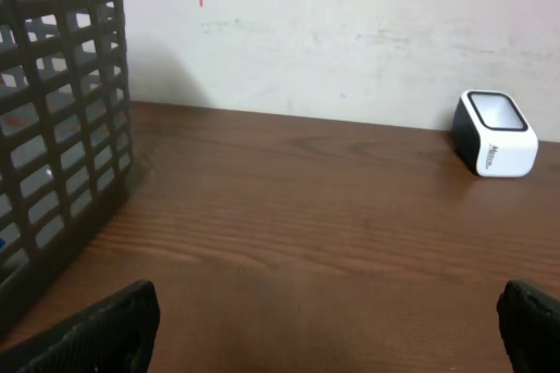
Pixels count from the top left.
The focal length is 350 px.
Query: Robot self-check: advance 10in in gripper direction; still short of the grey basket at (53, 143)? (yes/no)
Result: No
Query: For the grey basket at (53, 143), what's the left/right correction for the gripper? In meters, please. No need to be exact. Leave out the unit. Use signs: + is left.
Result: 0.19
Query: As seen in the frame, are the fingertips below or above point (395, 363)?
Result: Above
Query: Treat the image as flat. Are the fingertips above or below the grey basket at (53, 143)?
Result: Below
